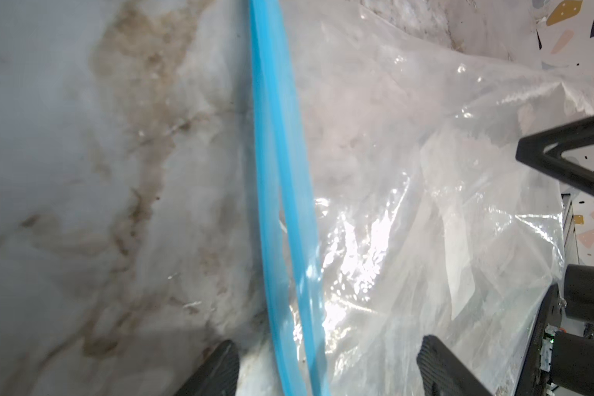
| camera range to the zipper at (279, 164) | 4.5 in |
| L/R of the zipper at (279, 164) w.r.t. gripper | Left |
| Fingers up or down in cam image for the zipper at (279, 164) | Up |
